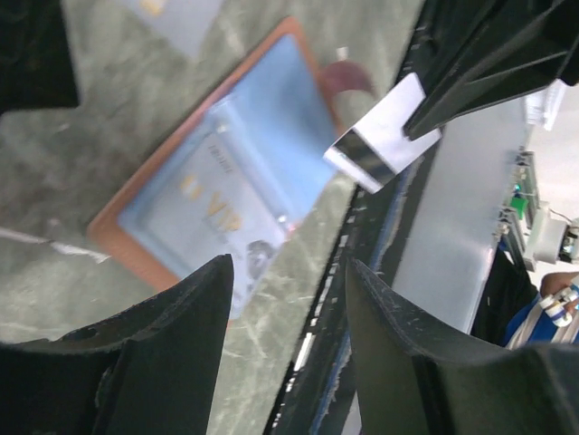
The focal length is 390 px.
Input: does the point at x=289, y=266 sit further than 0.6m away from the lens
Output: no
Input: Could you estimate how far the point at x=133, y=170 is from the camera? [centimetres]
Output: around 17.3cm
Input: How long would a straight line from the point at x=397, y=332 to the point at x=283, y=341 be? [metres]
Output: around 0.219m
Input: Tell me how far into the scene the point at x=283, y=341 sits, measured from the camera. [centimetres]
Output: around 28.5cm
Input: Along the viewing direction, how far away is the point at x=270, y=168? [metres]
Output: around 0.223m
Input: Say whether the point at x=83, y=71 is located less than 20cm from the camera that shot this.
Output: yes
